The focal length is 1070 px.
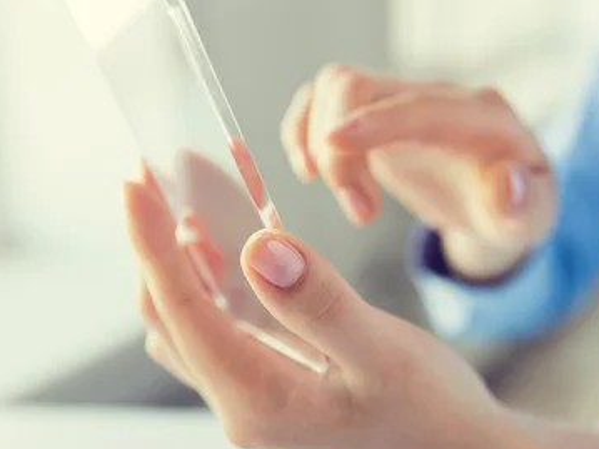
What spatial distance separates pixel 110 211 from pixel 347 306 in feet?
1.72

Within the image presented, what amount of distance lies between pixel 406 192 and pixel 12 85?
13.4 inches

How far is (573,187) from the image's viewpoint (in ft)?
2.44

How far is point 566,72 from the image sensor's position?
1.54m

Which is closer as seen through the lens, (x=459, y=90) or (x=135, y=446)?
(x=459, y=90)

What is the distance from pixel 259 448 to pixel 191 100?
0.40 ft

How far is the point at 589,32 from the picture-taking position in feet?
5.20

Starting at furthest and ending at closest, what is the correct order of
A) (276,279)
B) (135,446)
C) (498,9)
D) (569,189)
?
(498,9) > (569,189) > (135,446) > (276,279)

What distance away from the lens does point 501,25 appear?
56.5 inches

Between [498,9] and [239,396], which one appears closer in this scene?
[239,396]

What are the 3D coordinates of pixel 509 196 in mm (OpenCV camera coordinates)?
(100, -14, 502)

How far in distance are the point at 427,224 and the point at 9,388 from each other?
31 cm

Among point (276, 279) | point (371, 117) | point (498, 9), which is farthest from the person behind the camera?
point (498, 9)

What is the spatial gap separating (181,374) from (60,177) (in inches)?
17.1

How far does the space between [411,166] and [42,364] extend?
1.15ft

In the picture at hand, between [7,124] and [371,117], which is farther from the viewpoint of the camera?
[7,124]

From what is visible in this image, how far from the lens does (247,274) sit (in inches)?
11.9

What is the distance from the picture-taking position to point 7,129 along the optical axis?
0.78 m

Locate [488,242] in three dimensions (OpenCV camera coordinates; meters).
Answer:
(0.11, 0.01, 0.63)

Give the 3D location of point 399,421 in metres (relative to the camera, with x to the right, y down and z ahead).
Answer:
(0.03, 0.06, 0.34)

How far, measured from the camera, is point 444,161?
1.73ft

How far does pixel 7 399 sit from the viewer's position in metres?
0.74

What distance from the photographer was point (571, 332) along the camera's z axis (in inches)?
62.4
